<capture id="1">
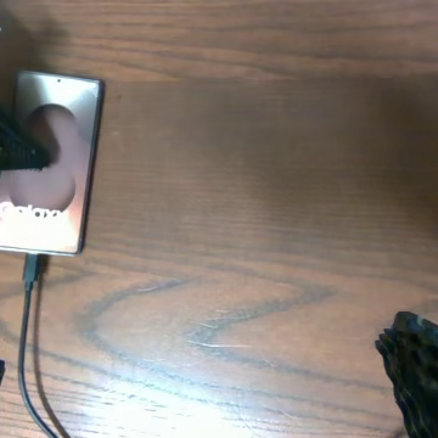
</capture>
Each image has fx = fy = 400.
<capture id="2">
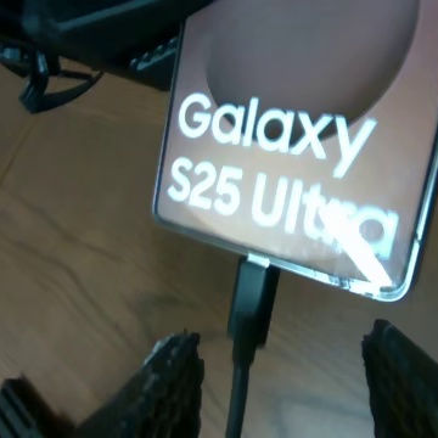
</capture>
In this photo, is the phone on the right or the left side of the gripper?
Right
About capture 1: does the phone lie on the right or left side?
Left
